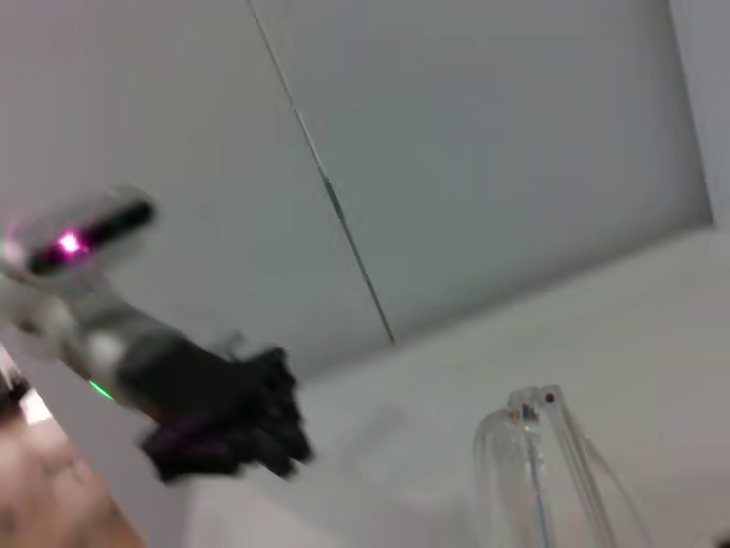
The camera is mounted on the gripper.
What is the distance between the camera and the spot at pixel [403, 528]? It's 52.9 cm away.
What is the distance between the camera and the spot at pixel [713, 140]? It's 68.8 cm away.
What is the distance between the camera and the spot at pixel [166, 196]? It's 68.1 cm away.
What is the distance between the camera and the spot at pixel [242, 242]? It's 70.6 cm away.
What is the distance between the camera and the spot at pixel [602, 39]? It's 66.0 cm away.
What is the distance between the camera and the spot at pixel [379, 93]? It's 66.2 cm away.
